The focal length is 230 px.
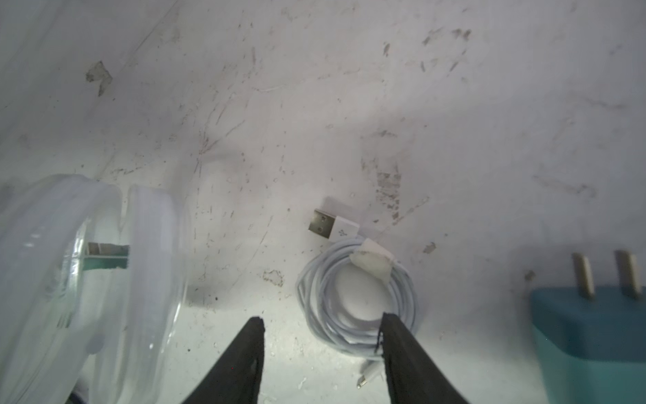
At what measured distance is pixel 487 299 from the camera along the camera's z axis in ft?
0.363

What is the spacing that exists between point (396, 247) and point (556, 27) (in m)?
0.117

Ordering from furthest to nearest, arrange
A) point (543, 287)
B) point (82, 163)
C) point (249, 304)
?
point (82, 163) → point (249, 304) → point (543, 287)

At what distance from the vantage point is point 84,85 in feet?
0.656

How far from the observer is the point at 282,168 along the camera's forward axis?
5.60 inches

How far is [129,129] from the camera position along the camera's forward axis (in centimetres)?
18.3

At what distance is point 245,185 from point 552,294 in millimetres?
161

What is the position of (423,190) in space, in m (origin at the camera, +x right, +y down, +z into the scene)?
(0.051, -0.006, 0.119)

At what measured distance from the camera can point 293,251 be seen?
0.140 m

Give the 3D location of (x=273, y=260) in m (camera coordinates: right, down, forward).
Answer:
(-0.031, 0.034, 0.143)

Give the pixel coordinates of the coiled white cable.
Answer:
(313, 292)

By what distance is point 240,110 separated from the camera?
5.96 inches

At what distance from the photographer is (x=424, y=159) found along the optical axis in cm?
11.9

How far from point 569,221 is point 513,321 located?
48 mm

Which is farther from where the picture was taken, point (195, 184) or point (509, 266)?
point (195, 184)

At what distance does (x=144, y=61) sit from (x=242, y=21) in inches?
3.61

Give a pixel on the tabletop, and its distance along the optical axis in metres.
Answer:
[352,103], 0.130 metres

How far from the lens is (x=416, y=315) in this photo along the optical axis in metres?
0.119
